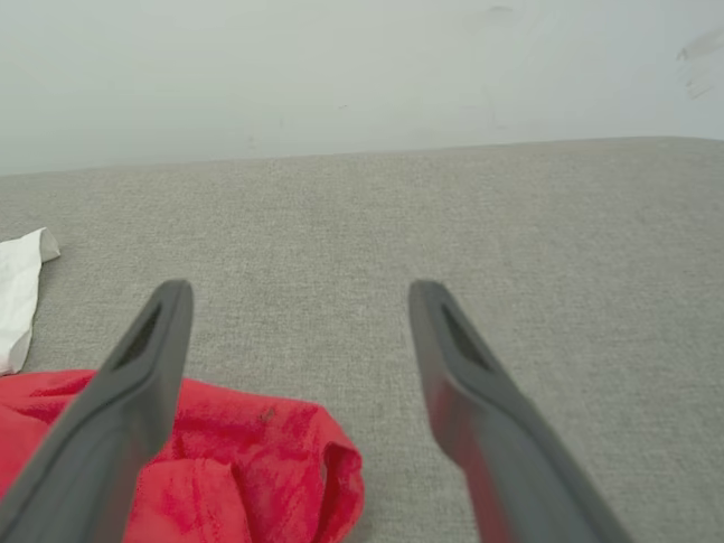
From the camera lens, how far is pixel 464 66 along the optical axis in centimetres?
58.2

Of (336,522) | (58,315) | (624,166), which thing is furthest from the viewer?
(624,166)

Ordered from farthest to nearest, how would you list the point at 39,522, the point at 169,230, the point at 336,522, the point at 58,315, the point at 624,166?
1. the point at 624,166
2. the point at 169,230
3. the point at 58,315
4. the point at 336,522
5. the point at 39,522

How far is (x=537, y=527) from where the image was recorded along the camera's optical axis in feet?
0.226

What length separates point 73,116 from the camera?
59.7cm

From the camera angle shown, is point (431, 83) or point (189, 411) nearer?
point (189, 411)

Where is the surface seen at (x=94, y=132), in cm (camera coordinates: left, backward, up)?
(31.6, -61.0, 16.6)

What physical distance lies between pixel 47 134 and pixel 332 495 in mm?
604

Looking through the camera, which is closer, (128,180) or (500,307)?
(500,307)

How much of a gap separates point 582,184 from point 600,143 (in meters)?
0.090

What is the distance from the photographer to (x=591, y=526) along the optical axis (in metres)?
0.068

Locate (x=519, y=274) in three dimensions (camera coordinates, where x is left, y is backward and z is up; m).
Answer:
(-0.089, -0.323, -0.001)

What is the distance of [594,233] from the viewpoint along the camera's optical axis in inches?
13.97

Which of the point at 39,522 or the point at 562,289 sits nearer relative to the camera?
the point at 39,522

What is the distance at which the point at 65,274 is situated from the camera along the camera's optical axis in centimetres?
33.1

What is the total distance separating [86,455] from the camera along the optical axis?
6.7 centimetres

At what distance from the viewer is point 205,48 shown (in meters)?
0.559

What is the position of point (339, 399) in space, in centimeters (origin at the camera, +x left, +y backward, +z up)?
(1.1, -25.5, -5.9)

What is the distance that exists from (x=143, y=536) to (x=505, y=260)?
9.53 inches

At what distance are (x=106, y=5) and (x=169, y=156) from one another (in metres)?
0.174

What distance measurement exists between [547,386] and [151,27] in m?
0.516

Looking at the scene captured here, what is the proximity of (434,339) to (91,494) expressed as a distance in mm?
57

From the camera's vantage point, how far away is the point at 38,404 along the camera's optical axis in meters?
0.209
